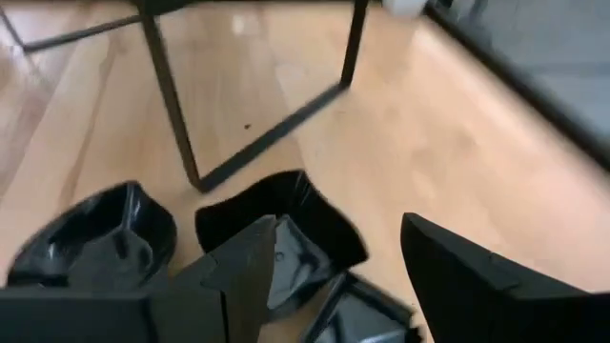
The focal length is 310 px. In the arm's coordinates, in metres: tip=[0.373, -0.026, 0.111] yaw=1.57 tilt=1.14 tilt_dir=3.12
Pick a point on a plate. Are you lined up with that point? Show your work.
Plate: pixel (285, 233)
Spot straight below the gripper: (313, 326)
Offset right in the picture ≈ -0.020 m
Offset up in the picture ≈ 0.056 m
Picture right, in the arm's axes = (cos(yaw), sin(yaw)) = (cos(1.57), sin(1.57)) = (0.001, 1.000)
Picture up, in the arm's axes = (-sin(yaw), cos(yaw)) = (-1.000, 0.001)
Move = offset right · picture right + offset up · picture up = -0.020 · (0.001, 1.000) + 0.056 · (-1.000, 0.001) = (-0.056, -0.020) m
New position = tip + move = (0.373, -0.026) + (-0.056, -0.020) = (0.317, -0.046) m
Length of the move = √((-0.056)² + (-0.020)²) = 0.059 m
Lined up (within 0.02 m)? 0.059 ≥ 0.02, so no
